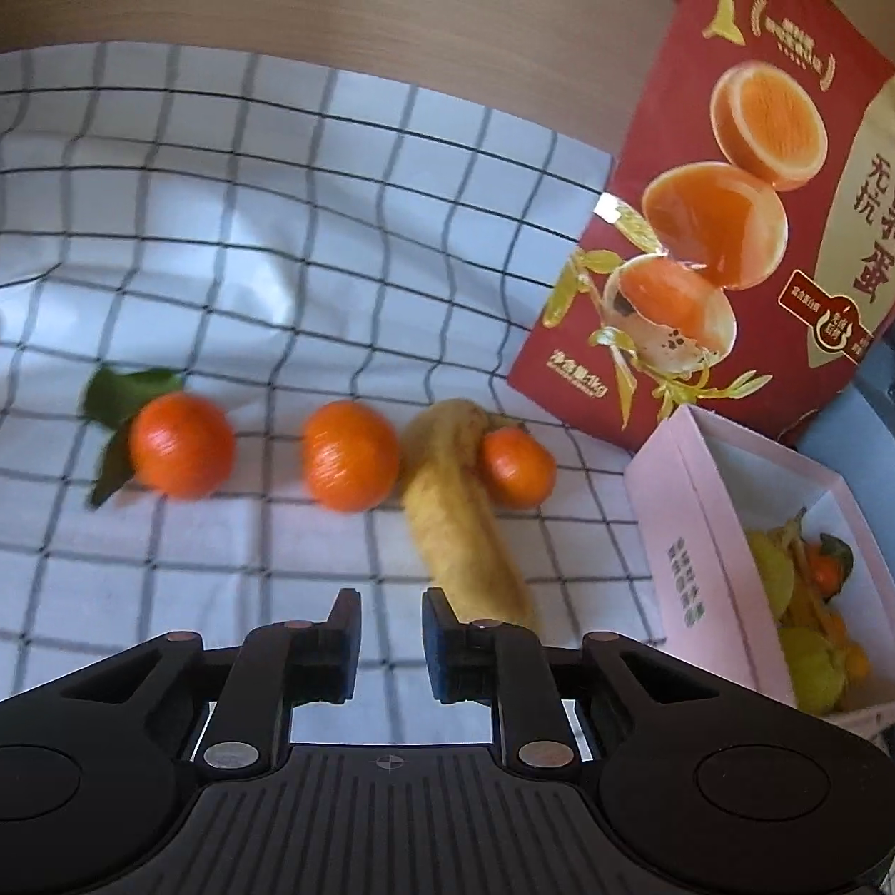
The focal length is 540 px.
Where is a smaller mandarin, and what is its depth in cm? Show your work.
Location: (519, 468)
Endpoints: (517, 427), (517, 508)
Apparent size = 508 - 427 = 81 px
True size: about 3.9 cm
Distance from the camera = focal length * true size / apparent size = 540 * 3.9 / 81 = 26.0 cm
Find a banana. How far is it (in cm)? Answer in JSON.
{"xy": [455, 533], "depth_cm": 21.2}
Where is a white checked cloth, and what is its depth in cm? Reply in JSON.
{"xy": [297, 236], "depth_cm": 26.2}
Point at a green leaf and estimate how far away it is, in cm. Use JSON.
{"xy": [114, 468], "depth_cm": 20.9}
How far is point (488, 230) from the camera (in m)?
0.32
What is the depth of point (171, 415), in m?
0.20
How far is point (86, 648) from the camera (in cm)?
16.7
